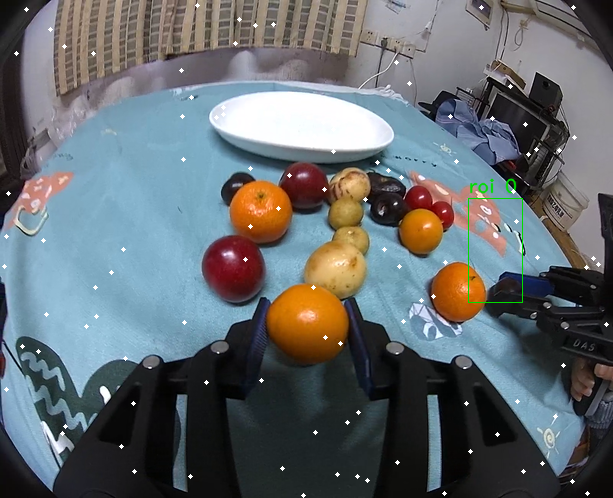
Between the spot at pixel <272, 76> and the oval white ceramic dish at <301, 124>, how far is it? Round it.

~84 centimetres

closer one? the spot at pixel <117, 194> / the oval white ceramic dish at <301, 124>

the spot at pixel <117, 194>

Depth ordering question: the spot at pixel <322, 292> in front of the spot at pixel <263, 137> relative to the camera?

yep

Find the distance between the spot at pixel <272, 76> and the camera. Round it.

~89 centimetres

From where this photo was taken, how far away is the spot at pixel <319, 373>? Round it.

~11 centimetres

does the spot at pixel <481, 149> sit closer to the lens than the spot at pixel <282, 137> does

nope

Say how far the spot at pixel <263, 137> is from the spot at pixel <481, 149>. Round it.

~100 centimetres

